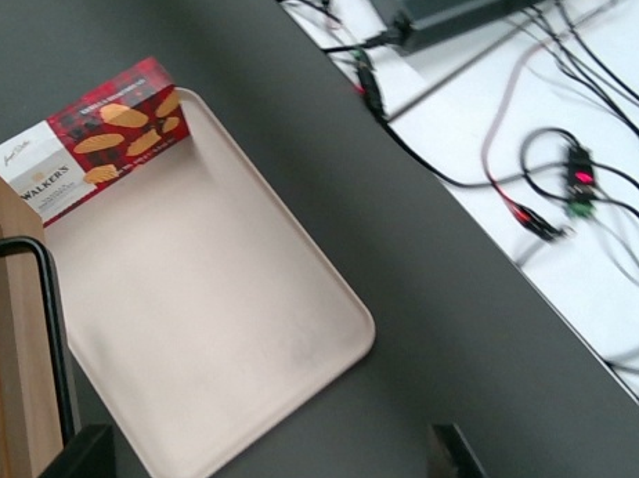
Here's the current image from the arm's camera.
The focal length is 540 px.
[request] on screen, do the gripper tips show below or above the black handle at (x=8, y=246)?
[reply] Below.
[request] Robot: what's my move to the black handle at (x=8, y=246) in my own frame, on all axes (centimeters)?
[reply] Left 14.5 cm, up 3.9 cm, forward 13.1 cm.
